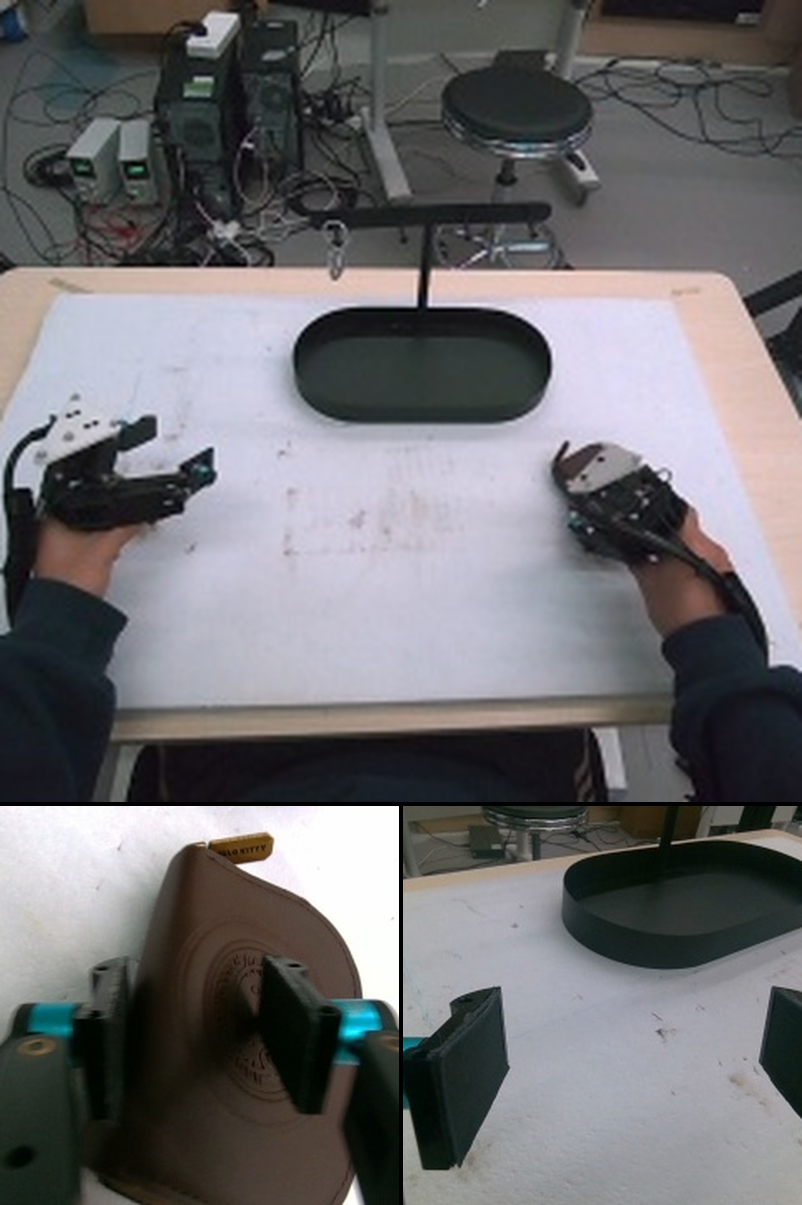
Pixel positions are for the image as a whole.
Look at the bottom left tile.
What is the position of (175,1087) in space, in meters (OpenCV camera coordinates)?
(-0.006, 0.021, 0.092)

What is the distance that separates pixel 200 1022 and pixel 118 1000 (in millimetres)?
24

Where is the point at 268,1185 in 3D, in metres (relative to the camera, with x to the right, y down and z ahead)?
(0.019, 0.051, 0.103)

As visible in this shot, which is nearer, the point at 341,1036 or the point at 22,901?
the point at 341,1036

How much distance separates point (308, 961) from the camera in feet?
0.446

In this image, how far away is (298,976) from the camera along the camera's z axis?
0.097 metres

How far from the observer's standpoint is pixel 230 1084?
101mm

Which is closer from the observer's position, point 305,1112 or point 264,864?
point 305,1112

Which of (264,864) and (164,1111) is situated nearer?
(164,1111)

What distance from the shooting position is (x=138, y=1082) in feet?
0.290

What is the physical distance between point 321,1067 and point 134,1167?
0.049 metres

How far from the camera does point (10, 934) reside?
0.101m

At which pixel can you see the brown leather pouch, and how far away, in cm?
(213, 1081), 9.8 cm

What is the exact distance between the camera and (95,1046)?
75 mm

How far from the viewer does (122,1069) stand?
8.6cm

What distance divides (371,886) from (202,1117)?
0.579 ft

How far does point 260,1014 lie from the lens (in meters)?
0.110

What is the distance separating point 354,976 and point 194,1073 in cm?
9.0
